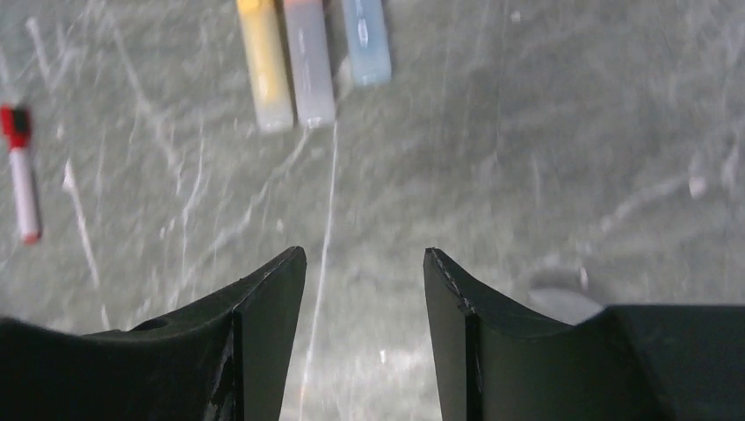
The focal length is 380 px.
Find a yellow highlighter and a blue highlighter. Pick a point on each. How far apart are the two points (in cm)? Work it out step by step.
Yellow highlighter: at (256, 17), depth ≈ 23.3 cm
Blue highlighter: at (365, 34), depth ≈ 21.9 cm
Difference in the image plane ≈ 7.0 cm
Depth difference = 23.3 − 21.9 = 1.4 cm
Straight-line distance = √(difference in the image plane² + depth difference²) = √(7.0² + 1.4²) = 7.1 cm
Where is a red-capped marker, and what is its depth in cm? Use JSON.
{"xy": [24, 195], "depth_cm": 29.6}
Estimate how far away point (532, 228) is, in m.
0.220
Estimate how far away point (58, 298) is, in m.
0.298
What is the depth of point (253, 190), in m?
0.256
